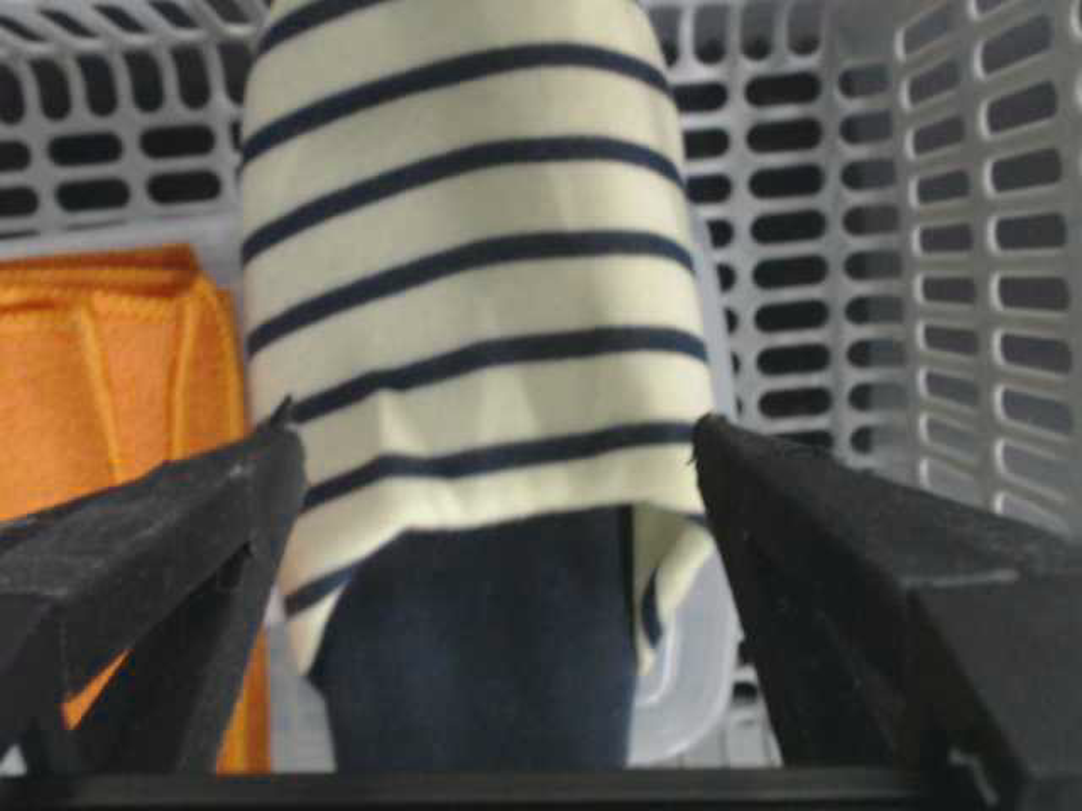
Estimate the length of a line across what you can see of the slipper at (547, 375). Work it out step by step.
Actual span ≈ 9.1 cm
Endpoints: (251, 400), (709, 362)
Span in the image = √((709 − 251)² + (400 − 362)²) = 460 px
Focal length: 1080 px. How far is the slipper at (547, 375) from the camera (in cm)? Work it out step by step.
Distance = focal length × actual span ÷ span in the image = 1080 × 9.1 ÷ 460 = 21.4 cm
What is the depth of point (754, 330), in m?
0.330
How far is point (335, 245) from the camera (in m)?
0.203
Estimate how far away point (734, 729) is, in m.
0.330
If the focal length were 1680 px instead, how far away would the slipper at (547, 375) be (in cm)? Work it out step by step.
Distance = focal length × actual span ÷ span in the image = 1680 × 9.1 ÷ 460 = 33.2 cm
